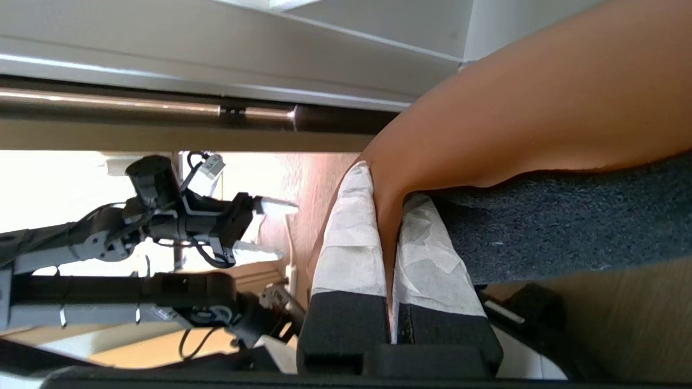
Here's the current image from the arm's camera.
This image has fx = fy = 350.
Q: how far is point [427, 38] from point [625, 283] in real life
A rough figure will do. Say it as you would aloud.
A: Fifty-six centimetres.
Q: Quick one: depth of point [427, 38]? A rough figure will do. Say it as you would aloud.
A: Sixty-three centimetres.
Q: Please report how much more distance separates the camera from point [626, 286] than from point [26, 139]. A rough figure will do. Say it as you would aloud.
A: Fourteen centimetres.
